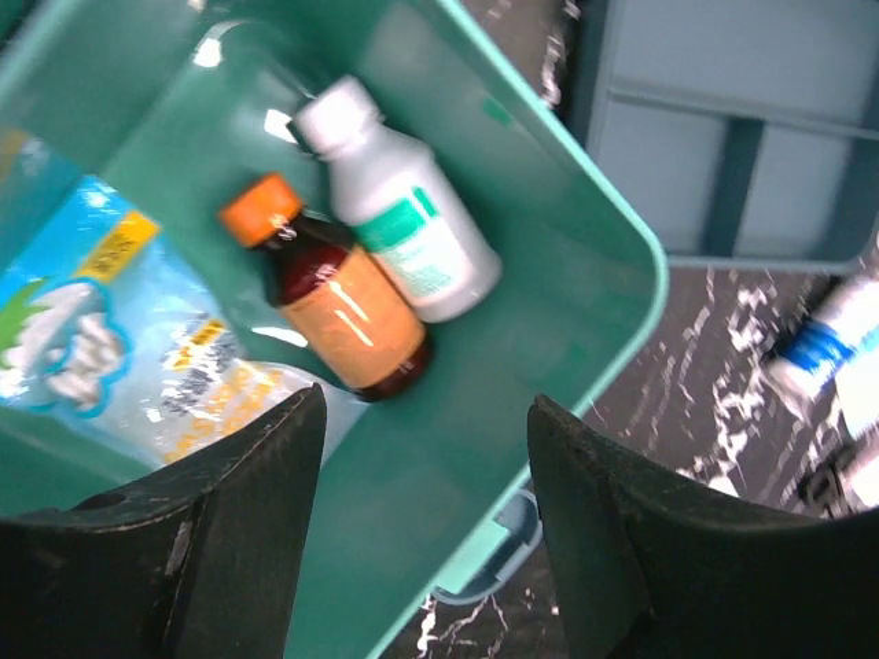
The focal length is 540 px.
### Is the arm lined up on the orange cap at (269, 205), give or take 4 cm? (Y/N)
N.

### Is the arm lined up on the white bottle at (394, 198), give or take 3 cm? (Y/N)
Y.

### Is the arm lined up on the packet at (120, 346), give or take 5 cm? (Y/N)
N.

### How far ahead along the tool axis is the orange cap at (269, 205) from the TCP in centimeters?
7.9

